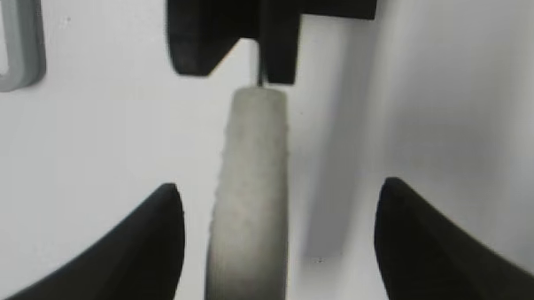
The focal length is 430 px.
From the tips of the fingers, how far is it to the knife handle seen at (249, 221)? I need it in mm. No need to be exact.
Roughly 44 mm

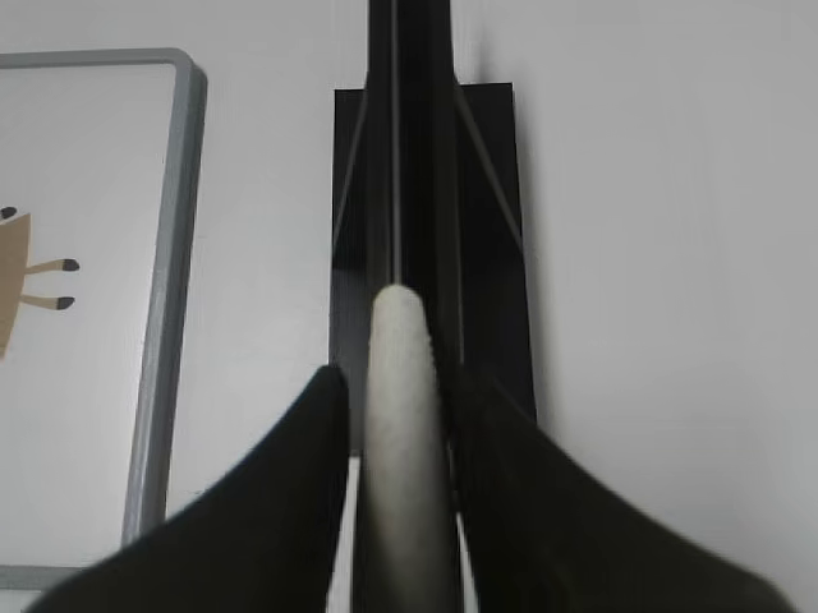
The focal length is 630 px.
From the tips of the fingers, how far is it to the pale knife handle seen at (407, 436)? I need it in mm. No need to be exact.
Roughly 24 mm

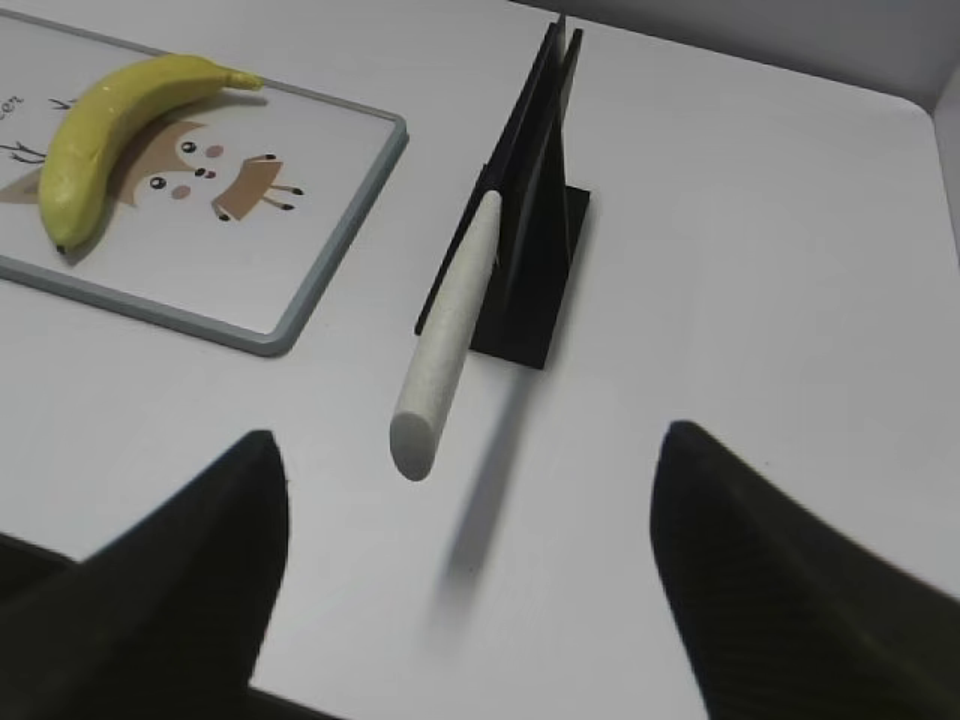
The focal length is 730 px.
From the tips of the fingers, how far is it to the board seen at (324, 264)? I need it in mm. No need to be exact.
Roughly 333 mm

